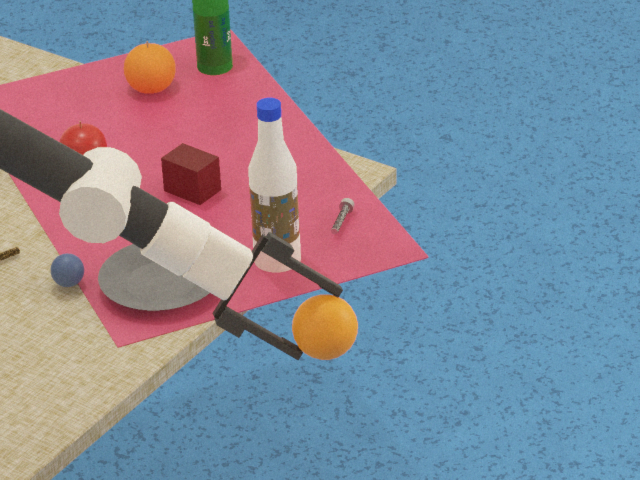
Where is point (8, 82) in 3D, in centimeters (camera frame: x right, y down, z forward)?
(-45.3, -22.9, 329.0)

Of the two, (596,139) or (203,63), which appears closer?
(203,63)

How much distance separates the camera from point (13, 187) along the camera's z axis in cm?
305.7

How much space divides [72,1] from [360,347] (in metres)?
1.42

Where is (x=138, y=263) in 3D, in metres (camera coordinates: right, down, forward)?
(-0.231, 0.030, 2.883)

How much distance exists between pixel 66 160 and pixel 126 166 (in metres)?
0.07

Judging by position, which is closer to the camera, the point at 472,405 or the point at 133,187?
the point at 133,187

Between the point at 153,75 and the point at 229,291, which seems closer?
the point at 229,291

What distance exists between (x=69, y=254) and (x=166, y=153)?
1.044 ft

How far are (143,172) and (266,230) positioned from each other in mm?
306

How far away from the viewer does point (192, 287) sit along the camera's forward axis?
284.0 cm

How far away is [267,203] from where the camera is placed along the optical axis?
2809 mm

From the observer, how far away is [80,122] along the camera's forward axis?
3053 mm

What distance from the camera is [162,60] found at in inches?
126.30

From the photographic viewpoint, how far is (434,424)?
3693mm

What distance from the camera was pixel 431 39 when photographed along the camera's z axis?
15.562 feet

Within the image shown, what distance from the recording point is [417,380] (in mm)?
3791
